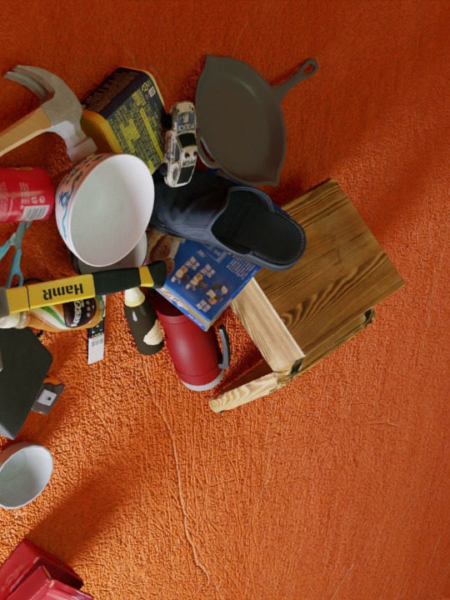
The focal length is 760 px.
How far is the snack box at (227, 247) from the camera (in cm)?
114.2
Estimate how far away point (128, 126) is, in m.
0.973
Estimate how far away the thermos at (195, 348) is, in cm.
124.7
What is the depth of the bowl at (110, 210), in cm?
95.9
